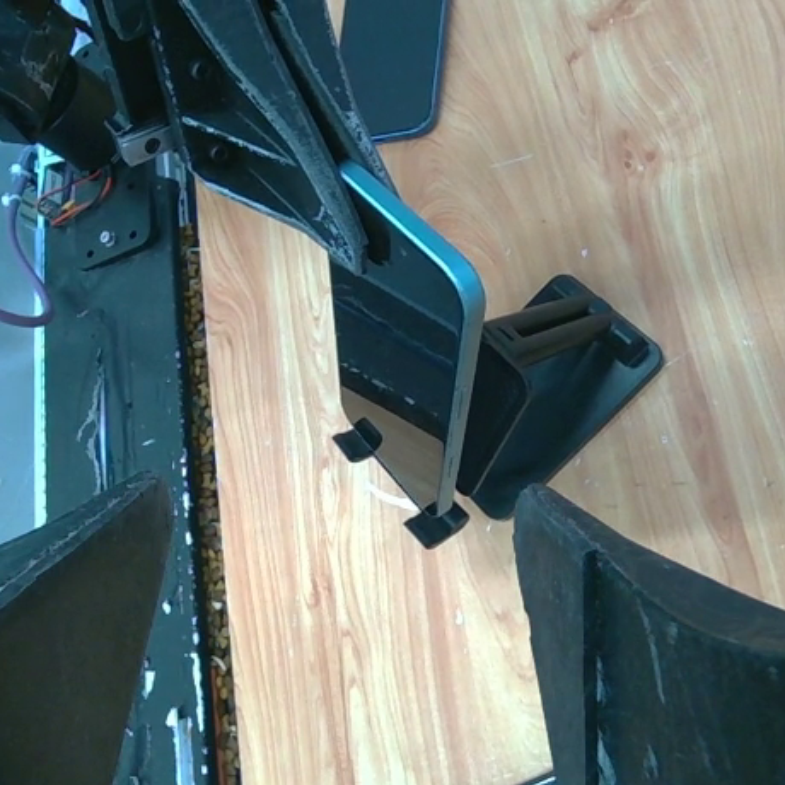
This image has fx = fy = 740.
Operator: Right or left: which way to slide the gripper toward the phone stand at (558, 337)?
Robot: Easy: right.
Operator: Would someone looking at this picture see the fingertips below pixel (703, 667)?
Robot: No.
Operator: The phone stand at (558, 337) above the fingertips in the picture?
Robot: Yes.
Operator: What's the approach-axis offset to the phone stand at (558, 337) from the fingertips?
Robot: 14 centimeters.
